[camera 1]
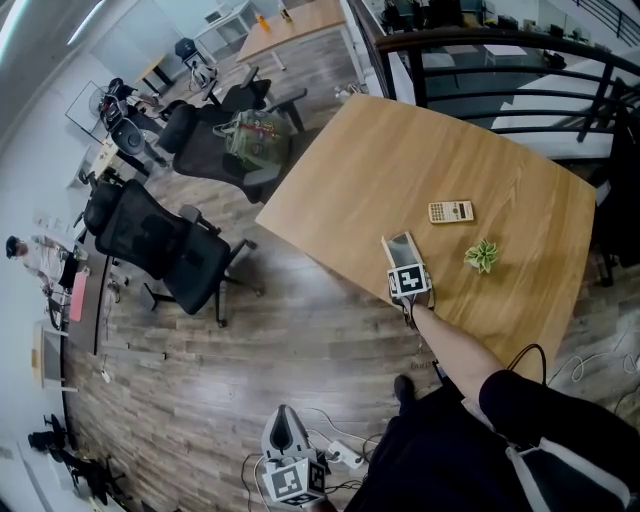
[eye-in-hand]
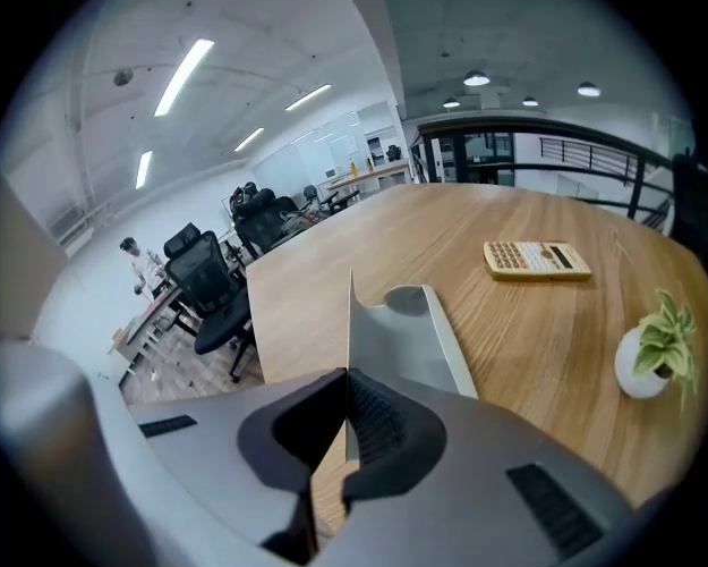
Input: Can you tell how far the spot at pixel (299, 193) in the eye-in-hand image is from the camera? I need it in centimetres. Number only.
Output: 489
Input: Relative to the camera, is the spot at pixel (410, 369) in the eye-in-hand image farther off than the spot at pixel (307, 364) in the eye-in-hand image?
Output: no
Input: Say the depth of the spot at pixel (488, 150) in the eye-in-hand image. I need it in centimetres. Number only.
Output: 384
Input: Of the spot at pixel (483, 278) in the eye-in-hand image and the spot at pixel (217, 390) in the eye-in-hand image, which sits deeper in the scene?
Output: spot at pixel (217, 390) in the eye-in-hand image
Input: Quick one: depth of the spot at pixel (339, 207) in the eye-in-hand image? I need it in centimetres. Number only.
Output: 113
